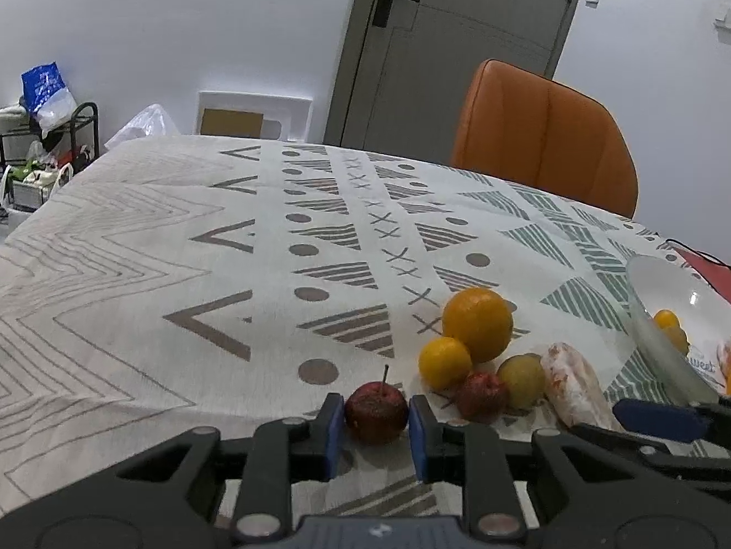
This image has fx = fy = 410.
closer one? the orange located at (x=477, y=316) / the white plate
orange
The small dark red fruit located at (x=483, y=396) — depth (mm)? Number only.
176
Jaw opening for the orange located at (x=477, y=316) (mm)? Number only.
38
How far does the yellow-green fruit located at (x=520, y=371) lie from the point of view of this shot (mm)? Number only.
188
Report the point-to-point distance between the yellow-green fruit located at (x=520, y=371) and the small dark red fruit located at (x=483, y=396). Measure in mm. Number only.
26
